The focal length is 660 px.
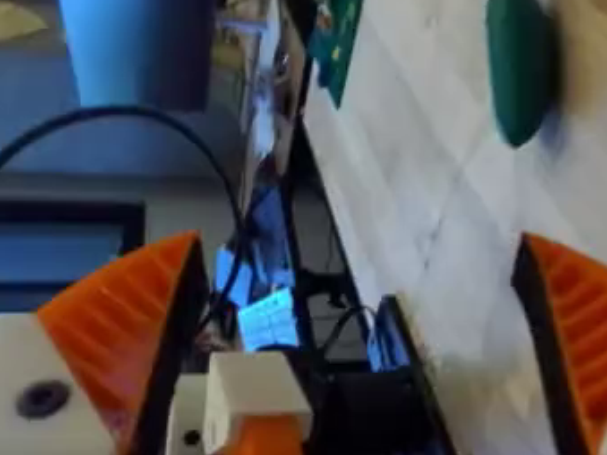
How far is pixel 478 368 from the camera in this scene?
417mm

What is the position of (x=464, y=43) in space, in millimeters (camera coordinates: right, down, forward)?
(113, -129, 453)

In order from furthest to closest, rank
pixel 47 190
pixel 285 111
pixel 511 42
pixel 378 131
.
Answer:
pixel 47 190
pixel 285 111
pixel 378 131
pixel 511 42

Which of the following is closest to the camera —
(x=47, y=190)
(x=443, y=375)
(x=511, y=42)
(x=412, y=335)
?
(x=511, y=42)

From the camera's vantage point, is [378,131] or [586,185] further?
[378,131]

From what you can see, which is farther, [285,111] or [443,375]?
[285,111]

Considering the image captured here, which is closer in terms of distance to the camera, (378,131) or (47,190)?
(378,131)

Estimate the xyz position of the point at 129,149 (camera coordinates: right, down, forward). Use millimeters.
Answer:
(-802, -362, 3098)

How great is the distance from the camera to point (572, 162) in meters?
0.329

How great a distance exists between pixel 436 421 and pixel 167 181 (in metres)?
2.968

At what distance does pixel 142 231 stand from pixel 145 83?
1.628 m

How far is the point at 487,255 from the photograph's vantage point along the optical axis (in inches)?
16.19

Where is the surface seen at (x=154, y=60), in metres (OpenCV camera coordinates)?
(-0.362, -0.411, 1.633)

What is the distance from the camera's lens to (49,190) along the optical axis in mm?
3172

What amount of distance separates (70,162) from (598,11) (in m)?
3.048

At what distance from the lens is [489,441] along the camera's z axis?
0.401 meters

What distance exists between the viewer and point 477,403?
418 millimetres

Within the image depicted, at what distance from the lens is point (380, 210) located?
61.7 cm

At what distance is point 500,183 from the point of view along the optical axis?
399 mm

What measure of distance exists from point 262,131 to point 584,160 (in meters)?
1.363

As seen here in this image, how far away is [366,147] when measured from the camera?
2.188ft

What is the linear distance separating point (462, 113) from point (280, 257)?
51.1 cm

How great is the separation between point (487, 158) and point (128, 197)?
9.811 feet
